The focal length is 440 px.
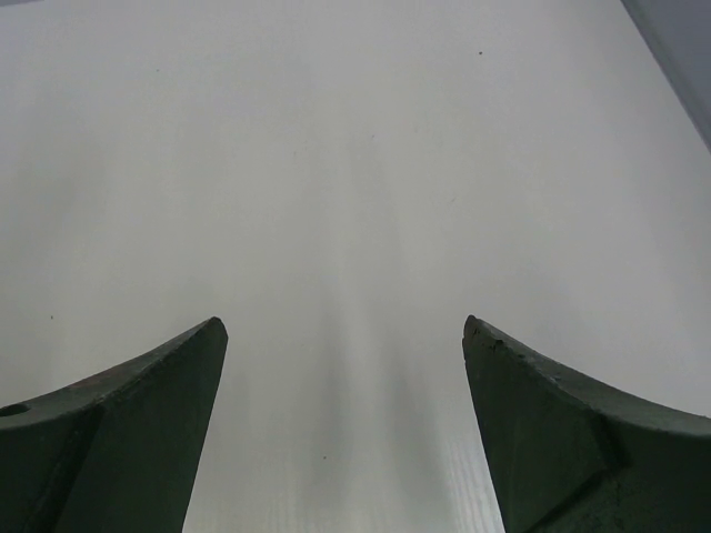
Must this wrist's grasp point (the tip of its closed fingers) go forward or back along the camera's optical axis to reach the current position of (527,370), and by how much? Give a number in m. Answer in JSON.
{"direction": "back", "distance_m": 0.050}

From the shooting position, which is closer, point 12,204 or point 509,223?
point 509,223

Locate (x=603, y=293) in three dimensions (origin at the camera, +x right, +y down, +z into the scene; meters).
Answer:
(0.149, 0.014, 0.259)

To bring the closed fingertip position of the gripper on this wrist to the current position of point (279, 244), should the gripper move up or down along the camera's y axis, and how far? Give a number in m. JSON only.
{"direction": "up", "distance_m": 0.037}

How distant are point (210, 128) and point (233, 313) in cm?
16.3

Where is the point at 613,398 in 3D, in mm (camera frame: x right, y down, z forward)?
(51, 25, 85)

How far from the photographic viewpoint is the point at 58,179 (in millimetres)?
339

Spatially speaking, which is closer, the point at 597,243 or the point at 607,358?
the point at 607,358

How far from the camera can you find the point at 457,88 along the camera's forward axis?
0.341 meters

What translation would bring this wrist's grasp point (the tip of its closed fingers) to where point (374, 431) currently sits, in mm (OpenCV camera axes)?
(14, 68, 90)

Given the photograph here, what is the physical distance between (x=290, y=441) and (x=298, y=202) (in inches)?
6.22

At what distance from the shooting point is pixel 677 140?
302 millimetres

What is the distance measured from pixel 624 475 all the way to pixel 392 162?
27.4cm

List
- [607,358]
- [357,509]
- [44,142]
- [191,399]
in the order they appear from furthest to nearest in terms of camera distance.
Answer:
[44,142]
[607,358]
[357,509]
[191,399]

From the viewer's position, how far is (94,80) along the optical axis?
0.386m

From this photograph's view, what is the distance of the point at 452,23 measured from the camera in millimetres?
375

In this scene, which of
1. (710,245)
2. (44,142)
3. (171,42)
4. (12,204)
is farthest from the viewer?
(171,42)

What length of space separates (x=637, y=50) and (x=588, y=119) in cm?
8.7

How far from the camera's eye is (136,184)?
0.329 metres

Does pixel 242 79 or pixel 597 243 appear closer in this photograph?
pixel 597 243

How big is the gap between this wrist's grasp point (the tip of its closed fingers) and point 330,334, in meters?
0.117

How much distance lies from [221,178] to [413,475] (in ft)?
0.787

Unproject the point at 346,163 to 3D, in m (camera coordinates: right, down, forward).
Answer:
(-0.007, -0.078, 0.319)

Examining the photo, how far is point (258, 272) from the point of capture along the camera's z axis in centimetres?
28.7

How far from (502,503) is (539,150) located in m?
0.261

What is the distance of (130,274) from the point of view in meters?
0.296

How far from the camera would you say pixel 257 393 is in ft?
0.831
